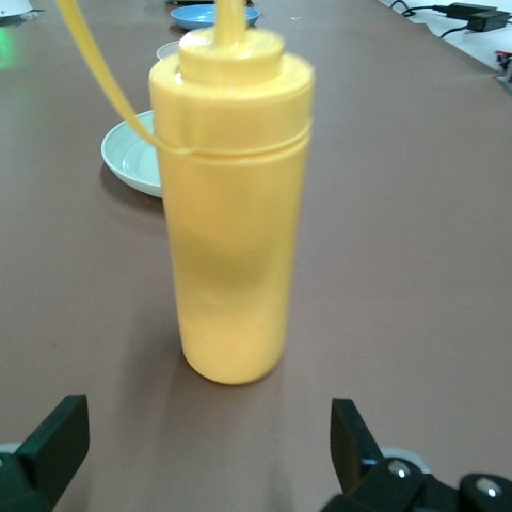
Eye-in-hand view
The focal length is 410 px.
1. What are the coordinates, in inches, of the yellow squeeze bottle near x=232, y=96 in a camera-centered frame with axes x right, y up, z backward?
(-0.1, 2.0, -5.1)
